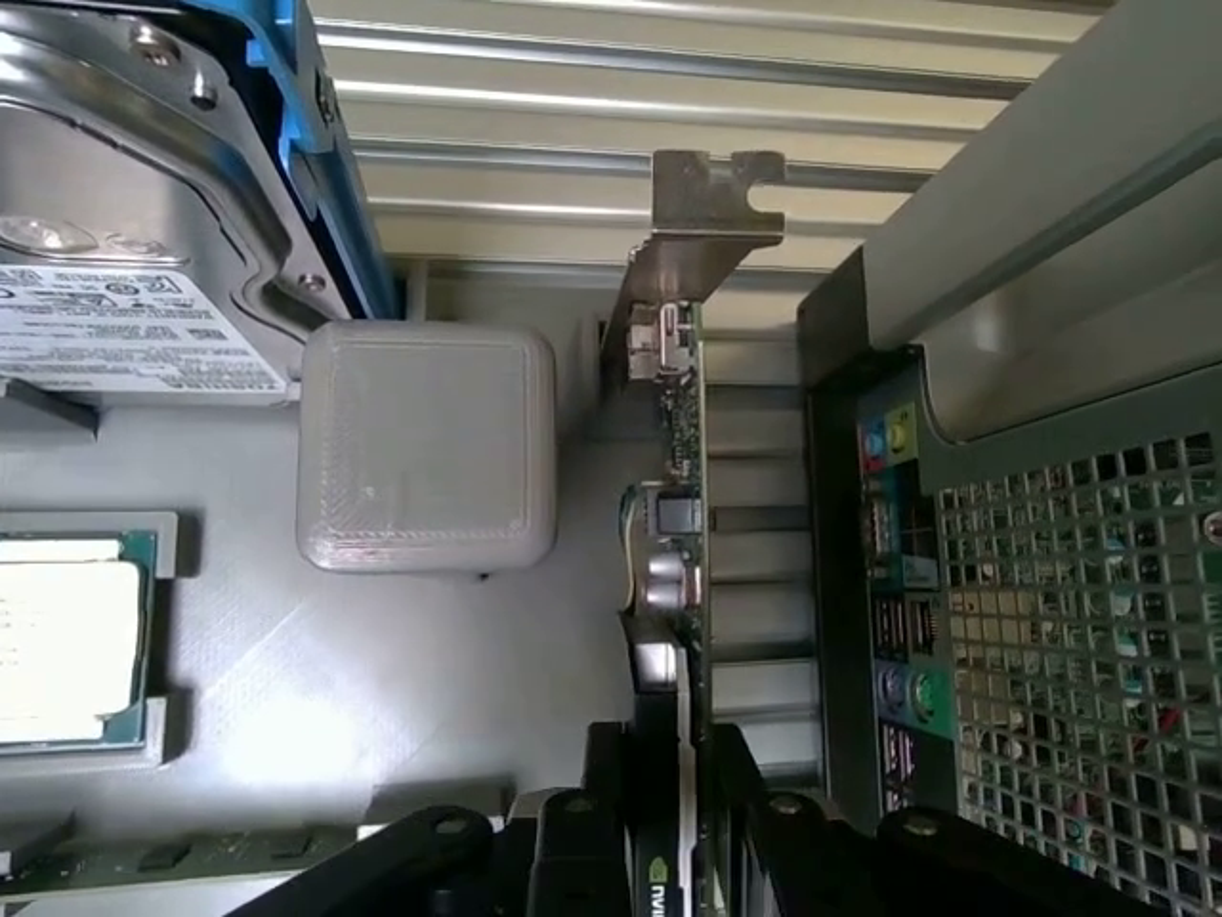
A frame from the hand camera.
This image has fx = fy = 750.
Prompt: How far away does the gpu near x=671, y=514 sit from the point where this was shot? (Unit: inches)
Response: 5.4 in

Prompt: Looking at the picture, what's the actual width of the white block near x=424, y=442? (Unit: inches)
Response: 1.1 in

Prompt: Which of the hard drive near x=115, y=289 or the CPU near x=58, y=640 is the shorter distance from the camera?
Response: the hard drive

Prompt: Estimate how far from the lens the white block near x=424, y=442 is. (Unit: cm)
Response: 8.1 cm

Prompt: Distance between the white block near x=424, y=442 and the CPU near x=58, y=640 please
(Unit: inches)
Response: 6.3 in

